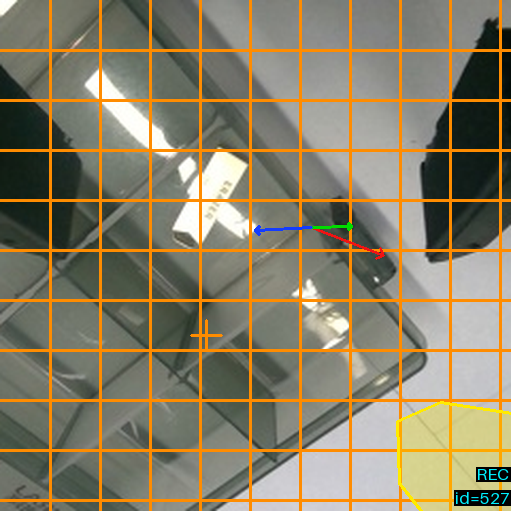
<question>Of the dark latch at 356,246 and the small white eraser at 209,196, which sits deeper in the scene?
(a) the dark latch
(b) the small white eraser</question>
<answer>b</answer>
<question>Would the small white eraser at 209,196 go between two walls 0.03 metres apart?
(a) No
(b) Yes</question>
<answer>b</answer>
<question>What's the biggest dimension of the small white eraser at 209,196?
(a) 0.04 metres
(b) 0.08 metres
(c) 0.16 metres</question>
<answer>a</answer>
